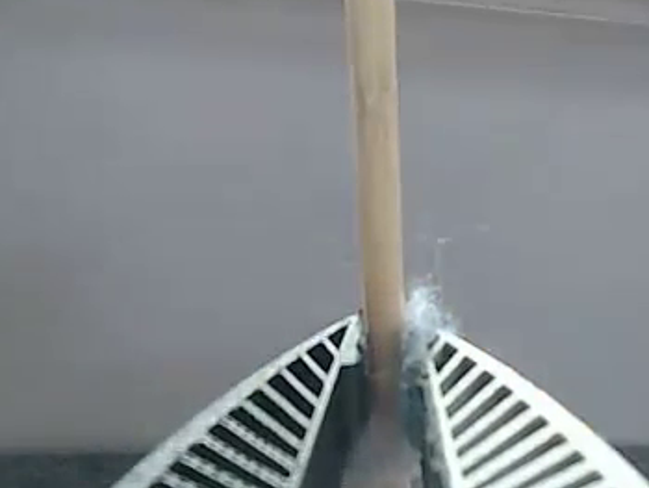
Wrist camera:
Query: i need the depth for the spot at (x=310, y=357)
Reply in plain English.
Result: That's 12.7 cm.
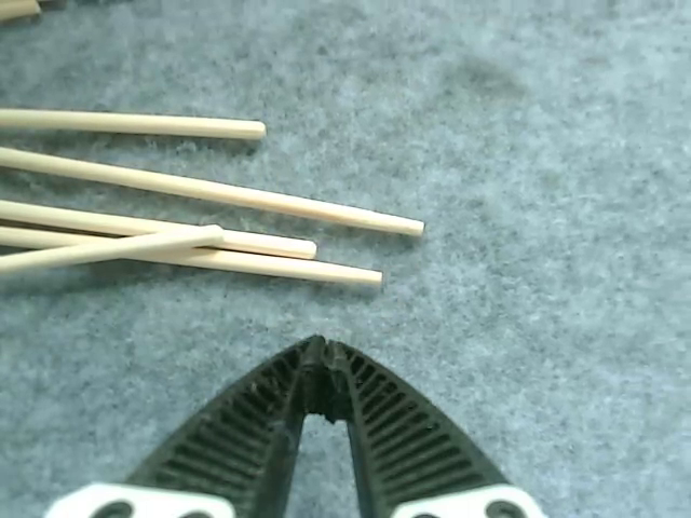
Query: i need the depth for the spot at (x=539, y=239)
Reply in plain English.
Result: That's 15.4 cm.
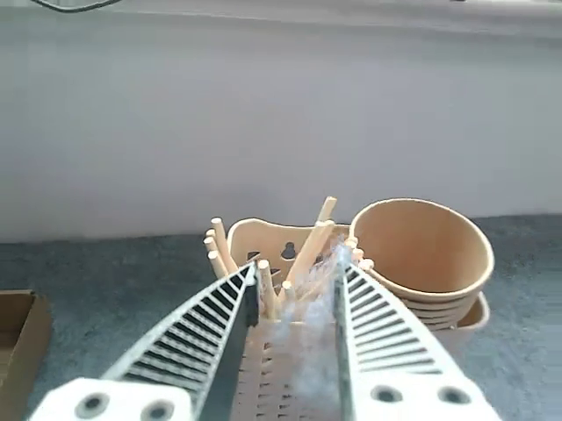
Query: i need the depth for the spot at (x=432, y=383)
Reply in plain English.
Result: That's 7.6 cm.
